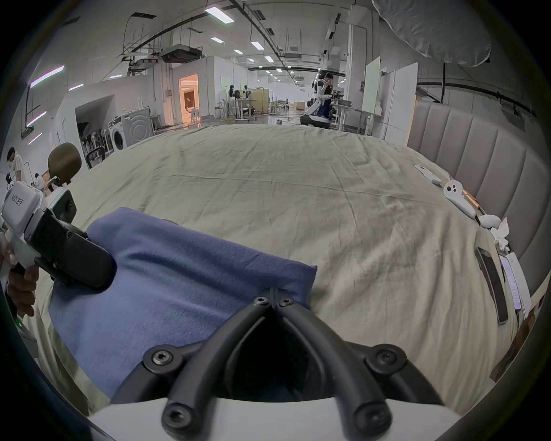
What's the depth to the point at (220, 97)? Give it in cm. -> 530.8 centimetres.
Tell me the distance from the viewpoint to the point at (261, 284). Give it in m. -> 0.110 metres.
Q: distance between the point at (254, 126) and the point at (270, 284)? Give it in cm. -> 88.7 centimetres.
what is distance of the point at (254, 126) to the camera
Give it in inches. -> 31.0 inches.
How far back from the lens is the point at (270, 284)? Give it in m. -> 0.109 metres.
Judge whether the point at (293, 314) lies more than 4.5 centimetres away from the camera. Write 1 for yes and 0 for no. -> 1
